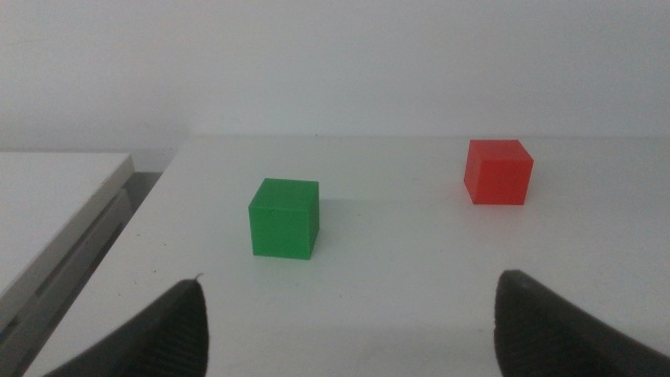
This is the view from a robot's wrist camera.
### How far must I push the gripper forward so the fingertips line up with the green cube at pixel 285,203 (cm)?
The green cube at pixel 285,203 is 25.7 centimeters ahead.

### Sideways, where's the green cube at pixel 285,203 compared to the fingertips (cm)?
Just about 4.5 centimeters to the left.

